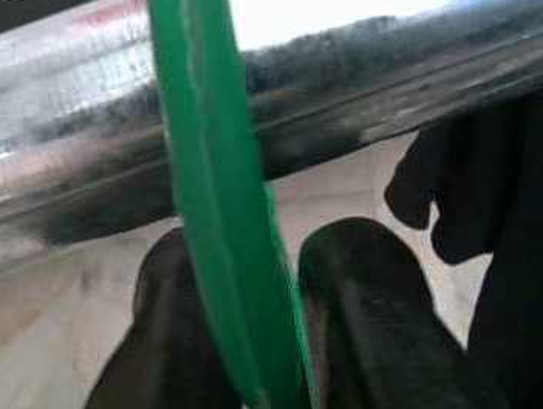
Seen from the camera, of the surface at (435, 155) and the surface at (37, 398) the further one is the surface at (37, 398).
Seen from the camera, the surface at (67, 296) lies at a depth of 1022 mm.
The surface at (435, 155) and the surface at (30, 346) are 814 mm apart.
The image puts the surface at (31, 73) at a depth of 94 mm.
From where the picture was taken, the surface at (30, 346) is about 974 mm away.
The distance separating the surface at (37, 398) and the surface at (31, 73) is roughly 931 mm.
